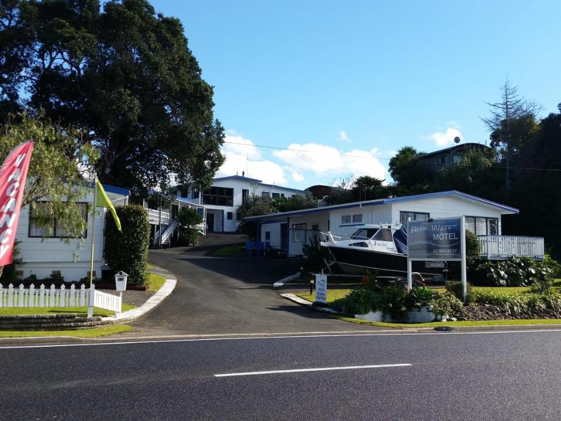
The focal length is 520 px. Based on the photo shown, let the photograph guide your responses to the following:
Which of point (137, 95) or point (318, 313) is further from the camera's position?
point (137, 95)

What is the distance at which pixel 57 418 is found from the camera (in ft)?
17.3

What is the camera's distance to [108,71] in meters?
25.8

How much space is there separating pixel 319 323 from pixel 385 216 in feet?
41.1

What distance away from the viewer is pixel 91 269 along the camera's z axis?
13.2 metres

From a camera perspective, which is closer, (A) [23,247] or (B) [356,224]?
(A) [23,247]

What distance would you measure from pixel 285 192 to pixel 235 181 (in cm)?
683

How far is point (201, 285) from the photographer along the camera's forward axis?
2059 centimetres

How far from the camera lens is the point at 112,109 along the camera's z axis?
24924 mm

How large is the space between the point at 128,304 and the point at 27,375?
8911 mm

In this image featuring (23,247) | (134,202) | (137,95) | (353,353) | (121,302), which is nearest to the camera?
(353,353)

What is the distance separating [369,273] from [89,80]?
1658cm

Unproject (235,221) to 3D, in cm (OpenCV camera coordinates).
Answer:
(-478, 122, 5593)

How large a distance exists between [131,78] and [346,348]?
67.3ft

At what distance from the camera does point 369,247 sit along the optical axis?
21889 millimetres

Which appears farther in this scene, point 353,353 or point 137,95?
point 137,95

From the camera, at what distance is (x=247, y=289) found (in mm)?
20279

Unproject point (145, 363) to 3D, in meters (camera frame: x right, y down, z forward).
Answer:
(-2.08, 2.35, 8.03)

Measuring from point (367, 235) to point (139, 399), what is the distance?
707 inches

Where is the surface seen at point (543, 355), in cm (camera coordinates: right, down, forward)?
(476, 262, 958)

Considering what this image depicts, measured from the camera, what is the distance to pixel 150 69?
1039 inches

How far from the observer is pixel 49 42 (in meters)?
26.1

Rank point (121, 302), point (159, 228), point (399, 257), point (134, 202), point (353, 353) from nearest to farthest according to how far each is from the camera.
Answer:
point (353, 353) → point (121, 302) → point (399, 257) → point (134, 202) → point (159, 228)
